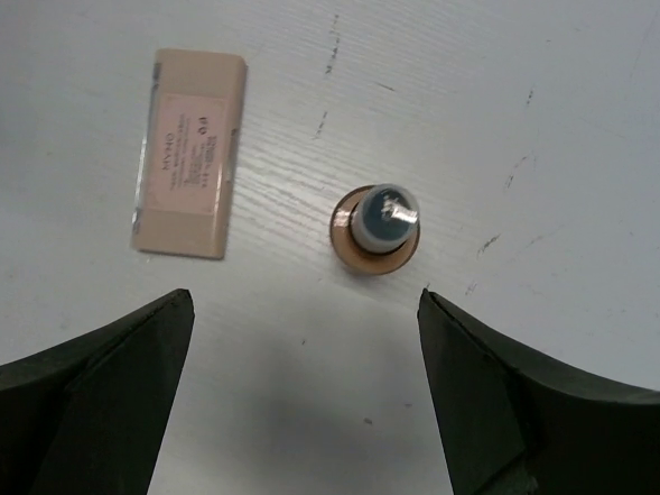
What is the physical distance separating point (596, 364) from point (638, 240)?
2.63 inches

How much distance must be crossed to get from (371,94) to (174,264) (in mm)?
136

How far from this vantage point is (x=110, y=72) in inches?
9.17

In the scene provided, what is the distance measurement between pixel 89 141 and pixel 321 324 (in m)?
0.156

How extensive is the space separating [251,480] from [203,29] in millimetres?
237

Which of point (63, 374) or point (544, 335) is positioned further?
point (544, 335)

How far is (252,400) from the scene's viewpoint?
0.221 m

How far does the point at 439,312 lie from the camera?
0.125 meters

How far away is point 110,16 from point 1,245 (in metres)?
0.136

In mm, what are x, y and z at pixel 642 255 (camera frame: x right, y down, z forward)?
(160, 4, 225)

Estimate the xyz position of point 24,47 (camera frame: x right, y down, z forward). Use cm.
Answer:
(-16.6, -10.8, 23.4)

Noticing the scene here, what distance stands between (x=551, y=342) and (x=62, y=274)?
25.5 cm

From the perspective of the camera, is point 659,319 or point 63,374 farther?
point 659,319

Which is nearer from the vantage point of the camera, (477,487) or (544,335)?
(477,487)

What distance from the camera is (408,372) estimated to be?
0.728 feet

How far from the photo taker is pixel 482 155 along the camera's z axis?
0.229 m

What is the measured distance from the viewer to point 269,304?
22.4 cm

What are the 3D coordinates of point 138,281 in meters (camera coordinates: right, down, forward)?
(-0.100, 0.017, 0.226)

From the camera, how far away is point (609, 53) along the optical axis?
23.2 centimetres

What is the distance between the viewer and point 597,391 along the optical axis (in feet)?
0.228

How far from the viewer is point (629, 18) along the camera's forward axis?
0.765ft
